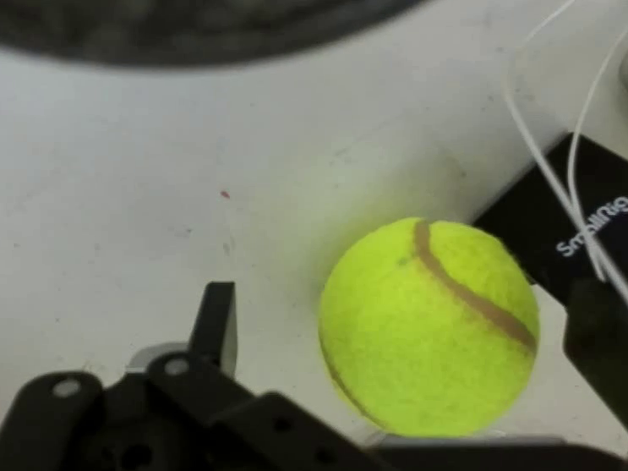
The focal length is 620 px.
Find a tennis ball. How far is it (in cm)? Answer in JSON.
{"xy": [428, 320], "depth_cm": 15.8}
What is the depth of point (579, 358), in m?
0.155
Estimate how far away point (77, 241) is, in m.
0.152
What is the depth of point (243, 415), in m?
0.094
